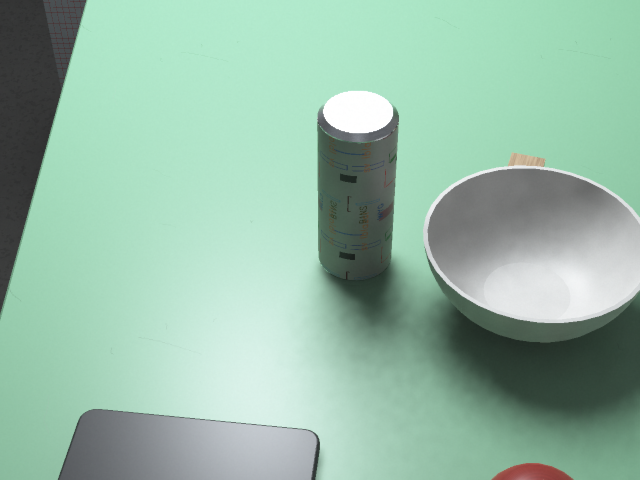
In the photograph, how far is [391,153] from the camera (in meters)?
0.715

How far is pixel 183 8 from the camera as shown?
3.442 ft

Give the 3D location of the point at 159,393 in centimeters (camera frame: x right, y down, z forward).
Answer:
(-10.4, 10.0, 71.4)

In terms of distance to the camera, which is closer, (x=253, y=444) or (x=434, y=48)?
(x=253, y=444)

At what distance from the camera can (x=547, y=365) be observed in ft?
2.394

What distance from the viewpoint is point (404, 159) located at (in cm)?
88.5

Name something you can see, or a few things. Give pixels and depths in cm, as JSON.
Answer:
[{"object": "bowl", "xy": [534, 252], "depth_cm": 79.8}]

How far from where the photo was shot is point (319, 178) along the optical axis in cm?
73.9

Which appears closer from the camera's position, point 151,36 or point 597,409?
point 597,409

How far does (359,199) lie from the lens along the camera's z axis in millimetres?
727

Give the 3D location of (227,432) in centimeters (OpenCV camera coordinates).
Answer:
(-5.7, 11.9, 68.2)

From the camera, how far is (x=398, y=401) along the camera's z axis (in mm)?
709

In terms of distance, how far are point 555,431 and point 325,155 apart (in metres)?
0.228

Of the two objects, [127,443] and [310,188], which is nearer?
[127,443]

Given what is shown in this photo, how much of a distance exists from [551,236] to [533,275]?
35 mm

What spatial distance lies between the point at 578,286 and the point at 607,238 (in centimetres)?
3.9

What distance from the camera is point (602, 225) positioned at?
2.552 ft

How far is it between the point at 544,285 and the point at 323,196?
17.1cm
